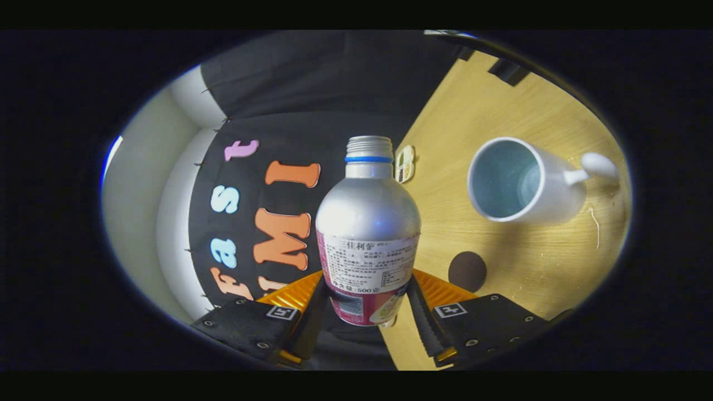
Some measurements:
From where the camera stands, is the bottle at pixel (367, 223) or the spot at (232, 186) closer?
The bottle at pixel (367, 223) is closest.
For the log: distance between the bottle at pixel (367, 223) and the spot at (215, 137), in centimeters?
I'd say 139.0 centimeters.
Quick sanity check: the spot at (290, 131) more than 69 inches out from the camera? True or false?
False.
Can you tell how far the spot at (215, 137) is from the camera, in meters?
The spot at (215, 137) sits about 0.862 meters away.
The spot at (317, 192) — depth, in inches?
It's 36.0 inches away.
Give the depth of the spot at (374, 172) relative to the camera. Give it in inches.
Maybe 3.9 inches.
